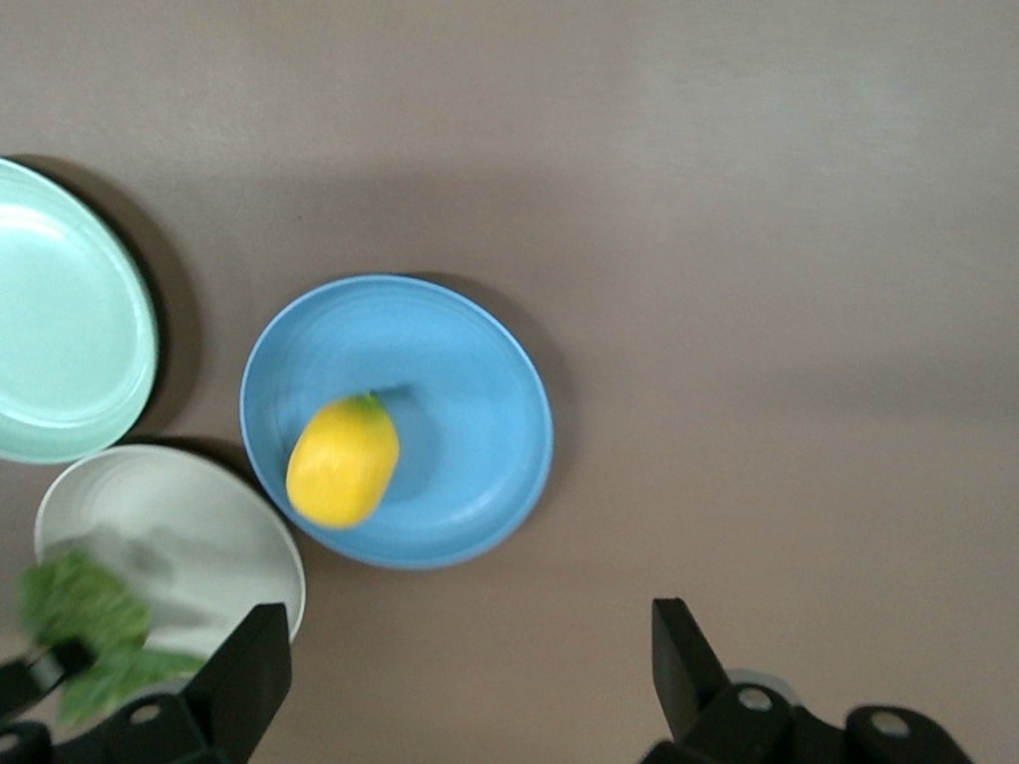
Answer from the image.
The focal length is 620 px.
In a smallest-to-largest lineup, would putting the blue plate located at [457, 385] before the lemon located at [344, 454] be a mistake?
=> Yes
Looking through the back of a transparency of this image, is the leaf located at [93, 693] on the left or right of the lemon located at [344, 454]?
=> Right
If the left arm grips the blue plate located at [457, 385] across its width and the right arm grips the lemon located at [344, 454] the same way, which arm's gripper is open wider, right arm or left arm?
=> Left arm
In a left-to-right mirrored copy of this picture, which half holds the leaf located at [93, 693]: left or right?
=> Right
